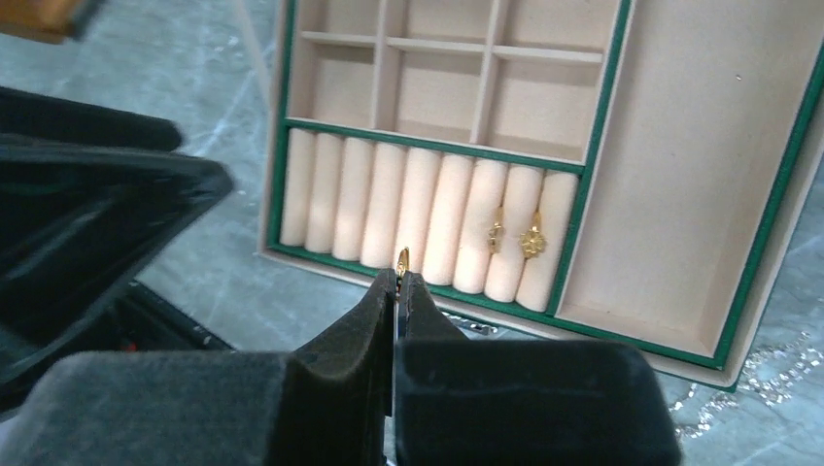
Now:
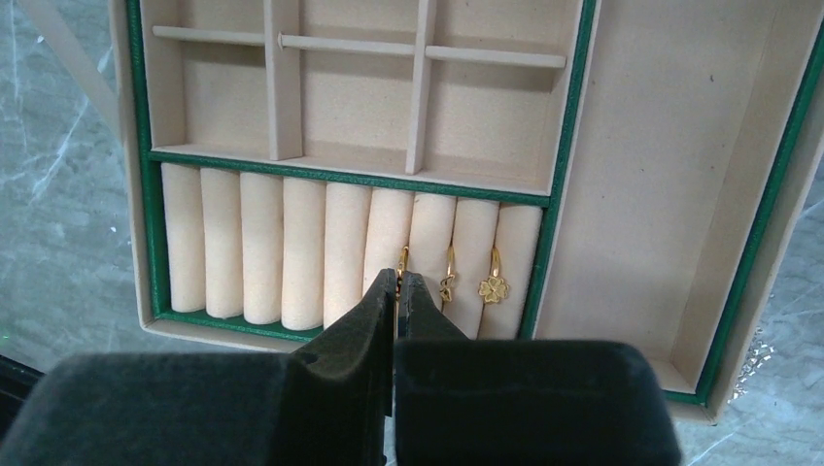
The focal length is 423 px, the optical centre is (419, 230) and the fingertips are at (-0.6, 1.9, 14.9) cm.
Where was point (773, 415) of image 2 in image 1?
out of view
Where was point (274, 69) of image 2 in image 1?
[381, 62]
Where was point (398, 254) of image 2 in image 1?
[458, 209]
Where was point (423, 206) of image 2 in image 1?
[481, 170]
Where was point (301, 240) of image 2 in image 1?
[384, 193]
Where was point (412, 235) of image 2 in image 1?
[471, 193]
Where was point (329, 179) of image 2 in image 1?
[410, 144]
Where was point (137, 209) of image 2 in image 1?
[270, 161]
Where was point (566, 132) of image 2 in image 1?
[600, 113]
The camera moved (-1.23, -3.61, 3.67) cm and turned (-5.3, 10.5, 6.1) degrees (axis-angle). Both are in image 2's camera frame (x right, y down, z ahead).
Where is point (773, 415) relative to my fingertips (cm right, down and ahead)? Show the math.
Match in image 1: out of view, so can't triangulate
Estimated depth ≈ 21.2 cm
Right of the camera ≈ 18.0 cm
Down from the camera ≈ 9.4 cm
Offset = (right, down, depth) - fingertips = (18.0, 9.4, 21.2) - (-0.6, 1.9, 14.9) = (18.6, 7.5, 6.3) cm
Is that point where the fingertips would close? no
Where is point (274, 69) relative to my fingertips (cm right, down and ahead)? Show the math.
Match in image 1: (381, 62)
Lens distortion: small
Without the rotation = (381, 62) rotated by (5.3, -10.5, -6.1) degrees = (276, 17)
Parallax in y = 17 - 69 = -52 px
Pixels from centre = 17 - 230 = -213 px
Depth = (focal length × move down - pixels from centre × move ahead) / parallax = (423 × (-3.61) - (-213) × 3.67) / (-52) = (-1527.03 - (-781.71)) / (-52) = -745.32 / (-52) = 14.3 cm
Right of the camera = (x - centre x) × depth / focal length = (274 - 419) × 14.3 / 423 = -4.9 cm
Down from the camera = (y - centre y) × depth / focal length = (69 - 230) × 14.3 / 423 = -5.4 cm
Offset = (right, down, depth) - fingertips = (-4.9, -5.4, 14.3) - (-0.6, 1.9, 14.9) = (-4.3, -7.3, -0.6) cm
Is that point where the fingertips would close? no
